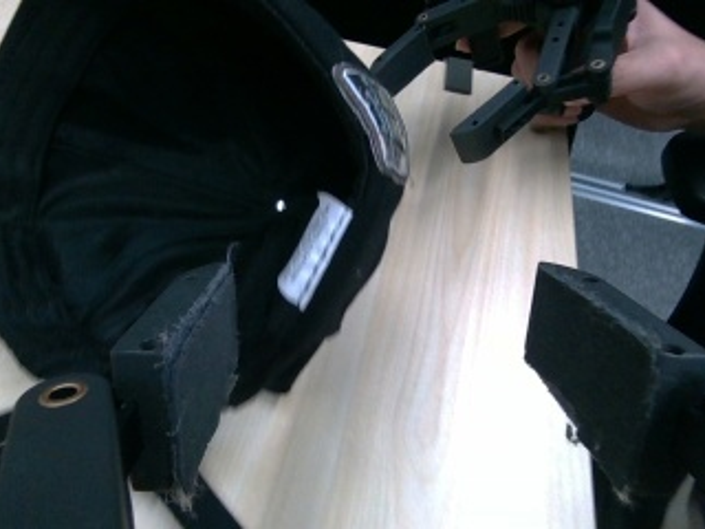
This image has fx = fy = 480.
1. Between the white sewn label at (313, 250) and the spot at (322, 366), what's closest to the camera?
white sewn label at (313, 250)
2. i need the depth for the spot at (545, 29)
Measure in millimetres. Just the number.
247
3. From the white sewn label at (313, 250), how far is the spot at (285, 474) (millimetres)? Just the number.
107
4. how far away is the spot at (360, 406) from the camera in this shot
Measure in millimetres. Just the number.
209
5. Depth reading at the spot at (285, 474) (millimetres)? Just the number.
189
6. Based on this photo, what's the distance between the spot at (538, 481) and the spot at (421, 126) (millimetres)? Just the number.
230
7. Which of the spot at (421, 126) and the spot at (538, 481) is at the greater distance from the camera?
spot at (421, 126)
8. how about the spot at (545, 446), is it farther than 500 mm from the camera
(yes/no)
no
